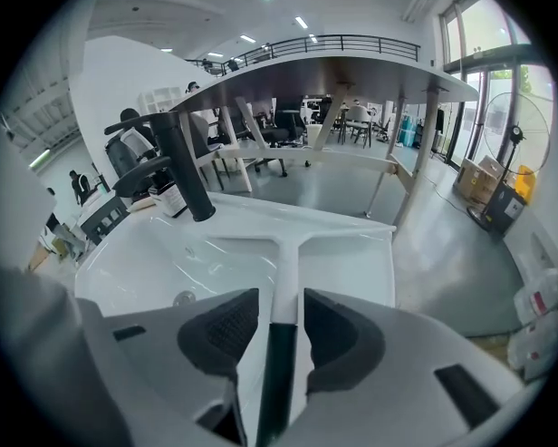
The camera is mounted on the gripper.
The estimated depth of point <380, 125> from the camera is 119.9 in.
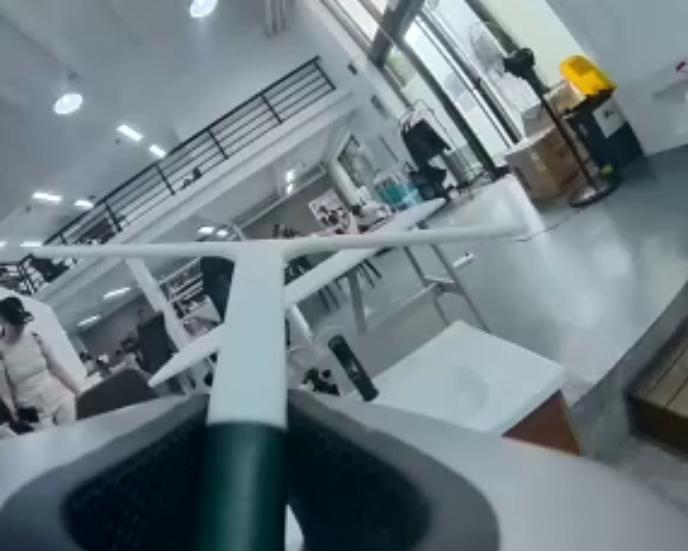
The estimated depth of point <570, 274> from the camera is 74.2 in.
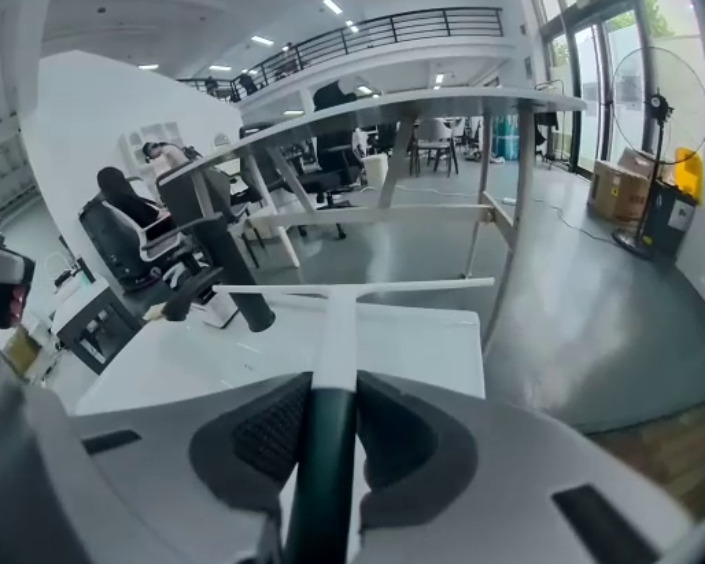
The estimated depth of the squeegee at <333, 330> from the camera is 4.6 in.
